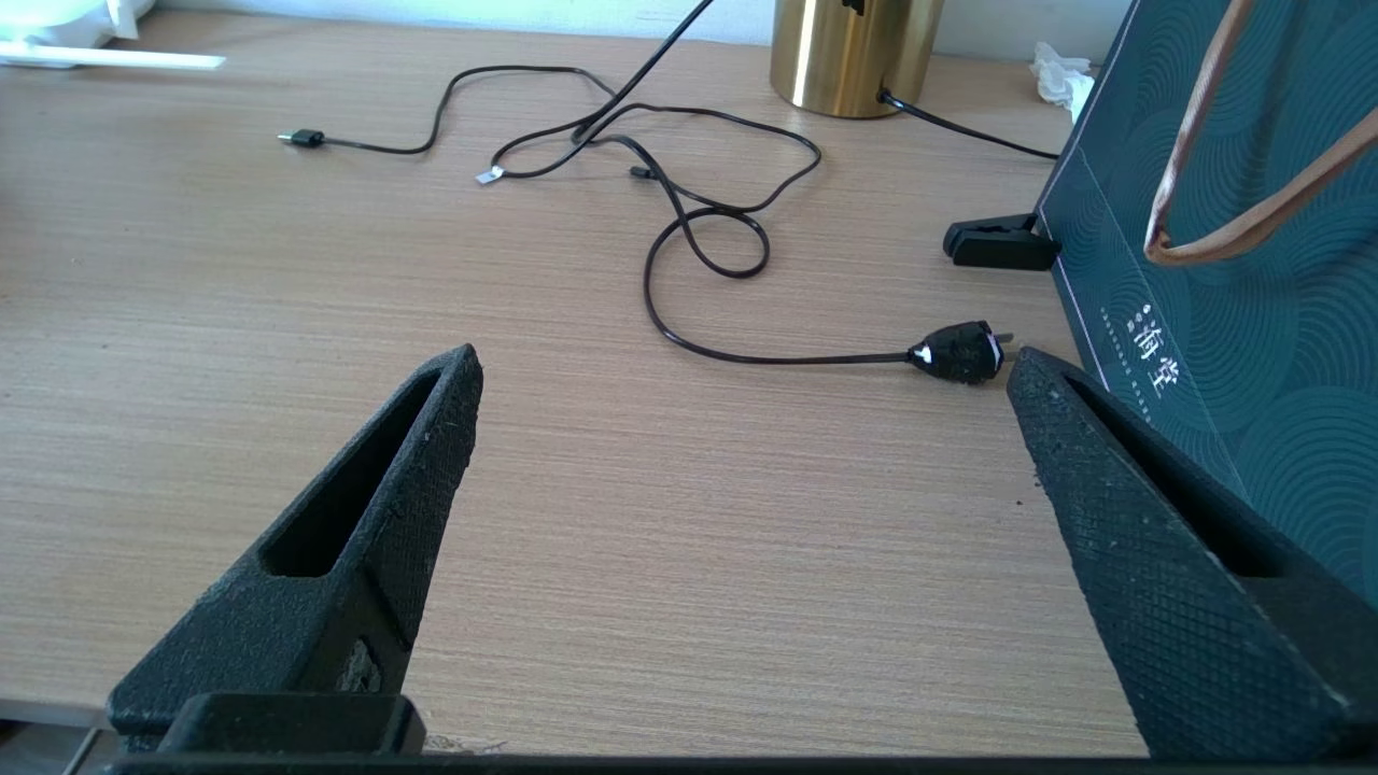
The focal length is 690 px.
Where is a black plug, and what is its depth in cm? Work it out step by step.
Position in the image: (959, 353)
Edge pixels: (948, 379), (967, 322)
Apparent size = √((967 − 948)² + (379 − 322)²) = 60 px
Physical size ≈ 3.0 cm
Depth = focal length × physical size / apparent size = 690 × 3.0 / 60 = 34.5 cm
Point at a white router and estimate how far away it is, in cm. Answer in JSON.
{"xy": [55, 41], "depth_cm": 50.5}
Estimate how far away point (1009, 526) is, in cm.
29.4
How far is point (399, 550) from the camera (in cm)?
8.5
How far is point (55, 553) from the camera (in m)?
0.280
